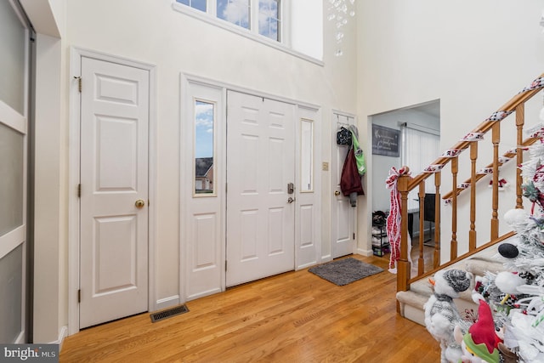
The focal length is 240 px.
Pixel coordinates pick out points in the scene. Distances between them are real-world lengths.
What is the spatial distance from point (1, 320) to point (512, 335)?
2272 mm

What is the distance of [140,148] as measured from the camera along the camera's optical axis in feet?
6.73

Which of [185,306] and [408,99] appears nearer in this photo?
[185,306]

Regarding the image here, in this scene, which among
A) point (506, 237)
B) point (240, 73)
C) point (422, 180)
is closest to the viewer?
point (506, 237)

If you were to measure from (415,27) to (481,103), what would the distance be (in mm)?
1300

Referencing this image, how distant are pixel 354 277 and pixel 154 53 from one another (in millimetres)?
3070

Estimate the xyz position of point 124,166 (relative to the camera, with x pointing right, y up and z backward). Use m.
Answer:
(-1.22, 0.13, -1.99)

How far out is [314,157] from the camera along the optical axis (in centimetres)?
320

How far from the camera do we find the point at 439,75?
2799 mm

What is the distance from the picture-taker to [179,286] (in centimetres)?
223

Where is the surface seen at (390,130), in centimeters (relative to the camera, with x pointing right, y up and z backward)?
(209, 90, -426)

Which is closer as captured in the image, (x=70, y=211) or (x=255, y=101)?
(x=70, y=211)

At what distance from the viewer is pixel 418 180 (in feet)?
6.48

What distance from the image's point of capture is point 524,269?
3.22 ft

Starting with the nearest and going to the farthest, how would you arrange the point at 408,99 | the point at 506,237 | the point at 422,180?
the point at 506,237
the point at 422,180
the point at 408,99

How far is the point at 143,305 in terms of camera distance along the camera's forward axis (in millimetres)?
2062

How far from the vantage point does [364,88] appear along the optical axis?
3.61 meters

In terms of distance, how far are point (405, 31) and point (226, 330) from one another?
3.92 meters

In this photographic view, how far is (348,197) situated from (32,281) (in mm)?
3387

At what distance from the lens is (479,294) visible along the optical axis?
3.73 feet

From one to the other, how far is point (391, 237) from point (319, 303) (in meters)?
0.89

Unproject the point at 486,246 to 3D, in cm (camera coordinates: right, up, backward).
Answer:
(149, -45, -168)

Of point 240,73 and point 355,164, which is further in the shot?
point 355,164
